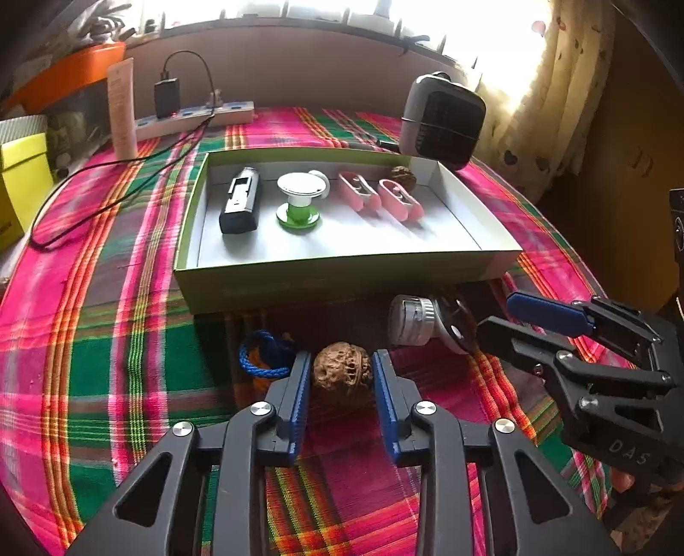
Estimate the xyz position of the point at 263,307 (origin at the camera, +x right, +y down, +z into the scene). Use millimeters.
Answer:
(-44, 9, 143)

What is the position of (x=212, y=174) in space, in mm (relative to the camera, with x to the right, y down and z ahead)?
(-117, -105, 200)

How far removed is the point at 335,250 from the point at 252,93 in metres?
0.521

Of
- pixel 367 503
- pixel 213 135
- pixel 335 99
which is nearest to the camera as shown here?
pixel 367 503

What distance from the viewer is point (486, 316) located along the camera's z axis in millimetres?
175

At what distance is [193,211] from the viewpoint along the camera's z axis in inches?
5.70

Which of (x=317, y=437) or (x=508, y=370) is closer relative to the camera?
(x=317, y=437)

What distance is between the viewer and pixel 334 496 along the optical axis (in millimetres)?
91

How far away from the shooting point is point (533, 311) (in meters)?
0.128

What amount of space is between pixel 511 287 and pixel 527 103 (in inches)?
28.47

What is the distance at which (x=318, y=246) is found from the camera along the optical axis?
0.600 feet

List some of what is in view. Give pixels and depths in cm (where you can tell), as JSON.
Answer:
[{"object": "blue braided cord", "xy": [263, 355]}, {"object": "pink tube", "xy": [123, 111]}, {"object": "power strip", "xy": [193, 118], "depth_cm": 29.8}, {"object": "grey fan heater", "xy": [440, 118], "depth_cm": 27.3}, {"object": "open box", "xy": [342, 274], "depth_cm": 13.8}, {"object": "brown walnut", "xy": [342, 371], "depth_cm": 10.4}]

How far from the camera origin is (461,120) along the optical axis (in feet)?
0.902

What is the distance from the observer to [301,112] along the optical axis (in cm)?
42.1

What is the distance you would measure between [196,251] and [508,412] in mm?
223

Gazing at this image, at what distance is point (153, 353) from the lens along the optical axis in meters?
0.113

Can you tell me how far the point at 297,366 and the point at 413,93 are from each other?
34.5 cm

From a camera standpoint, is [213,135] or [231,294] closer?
[231,294]
